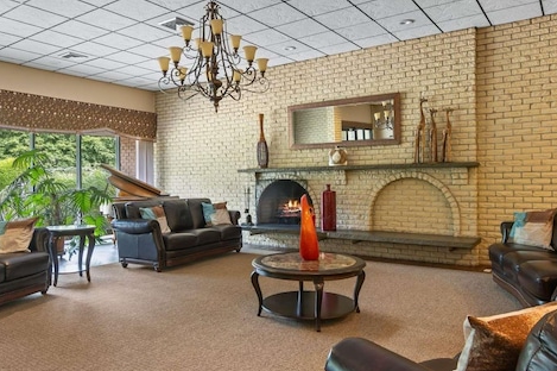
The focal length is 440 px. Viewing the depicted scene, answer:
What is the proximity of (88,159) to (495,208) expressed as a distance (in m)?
6.95

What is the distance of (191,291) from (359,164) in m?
3.28

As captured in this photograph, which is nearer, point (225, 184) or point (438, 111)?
point (438, 111)

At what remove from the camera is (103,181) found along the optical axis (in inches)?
331

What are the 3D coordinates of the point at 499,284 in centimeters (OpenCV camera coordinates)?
(229, 103, 470)

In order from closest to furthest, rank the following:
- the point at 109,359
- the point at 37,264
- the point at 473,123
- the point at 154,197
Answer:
the point at 109,359, the point at 37,264, the point at 473,123, the point at 154,197

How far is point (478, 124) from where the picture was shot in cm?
597

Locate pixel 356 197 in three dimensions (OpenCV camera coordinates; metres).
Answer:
(1.20, 0.19, 6.82)

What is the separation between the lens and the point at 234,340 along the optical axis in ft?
11.0

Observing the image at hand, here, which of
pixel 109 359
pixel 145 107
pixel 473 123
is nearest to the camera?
pixel 109 359

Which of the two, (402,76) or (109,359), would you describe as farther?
(402,76)

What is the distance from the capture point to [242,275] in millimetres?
5473

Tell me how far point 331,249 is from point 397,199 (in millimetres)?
1292

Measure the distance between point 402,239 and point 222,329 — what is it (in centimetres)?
322

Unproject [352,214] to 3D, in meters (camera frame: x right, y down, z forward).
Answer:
(1.13, 0.45, 6.86)

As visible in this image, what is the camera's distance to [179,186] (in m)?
8.85

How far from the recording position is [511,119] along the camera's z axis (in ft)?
18.9

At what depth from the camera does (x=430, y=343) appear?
329 centimetres

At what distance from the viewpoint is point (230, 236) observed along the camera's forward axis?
269 inches

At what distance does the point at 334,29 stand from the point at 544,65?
262 cm

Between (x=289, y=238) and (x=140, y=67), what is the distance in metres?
3.78

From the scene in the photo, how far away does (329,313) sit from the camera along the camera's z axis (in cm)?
378

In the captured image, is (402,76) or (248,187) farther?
(248,187)
